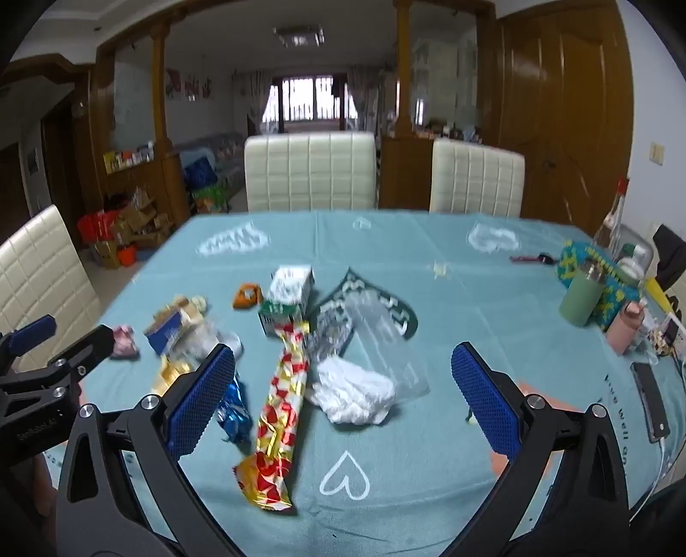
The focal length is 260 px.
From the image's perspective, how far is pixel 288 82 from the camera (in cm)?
454.8

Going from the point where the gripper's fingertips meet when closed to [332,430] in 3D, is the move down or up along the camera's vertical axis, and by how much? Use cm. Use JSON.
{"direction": "down", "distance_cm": 11.1}

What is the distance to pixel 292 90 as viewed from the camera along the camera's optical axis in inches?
183.72

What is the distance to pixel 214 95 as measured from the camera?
3.702m

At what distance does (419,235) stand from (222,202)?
2.575 meters

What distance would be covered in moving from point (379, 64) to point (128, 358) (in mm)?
6140

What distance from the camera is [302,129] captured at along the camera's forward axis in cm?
521.9

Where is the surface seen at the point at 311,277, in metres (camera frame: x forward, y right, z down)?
(0.374, -0.043, 0.004)

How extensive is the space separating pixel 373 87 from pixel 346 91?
57.9cm

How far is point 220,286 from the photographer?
40.6 centimetres

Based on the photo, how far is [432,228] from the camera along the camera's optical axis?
602 millimetres

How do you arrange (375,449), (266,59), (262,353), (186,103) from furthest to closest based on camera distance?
(266,59) > (186,103) > (262,353) > (375,449)

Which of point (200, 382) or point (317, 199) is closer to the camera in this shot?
point (200, 382)

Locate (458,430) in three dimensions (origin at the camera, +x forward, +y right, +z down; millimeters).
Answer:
(212, 116, 155)

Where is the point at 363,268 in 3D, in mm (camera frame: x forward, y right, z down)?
(456, 37, -12)

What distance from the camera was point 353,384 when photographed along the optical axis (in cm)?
23.4

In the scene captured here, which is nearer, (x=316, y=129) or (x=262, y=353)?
(x=262, y=353)

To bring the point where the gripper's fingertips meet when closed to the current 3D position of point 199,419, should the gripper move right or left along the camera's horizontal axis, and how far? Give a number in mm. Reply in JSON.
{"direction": "left", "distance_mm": 50}

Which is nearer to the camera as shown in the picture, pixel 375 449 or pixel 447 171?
pixel 375 449

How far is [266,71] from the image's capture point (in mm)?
4284

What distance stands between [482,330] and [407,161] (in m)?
1.792

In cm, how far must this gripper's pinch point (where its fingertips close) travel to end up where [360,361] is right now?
17.6

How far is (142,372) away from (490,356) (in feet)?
1.463

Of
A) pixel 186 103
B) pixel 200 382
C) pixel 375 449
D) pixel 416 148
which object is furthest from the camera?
pixel 186 103

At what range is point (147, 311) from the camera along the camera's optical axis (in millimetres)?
347

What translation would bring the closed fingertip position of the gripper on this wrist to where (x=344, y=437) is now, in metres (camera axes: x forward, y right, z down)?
(0.085, 0.001, 0.115)

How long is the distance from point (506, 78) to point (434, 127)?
859 millimetres
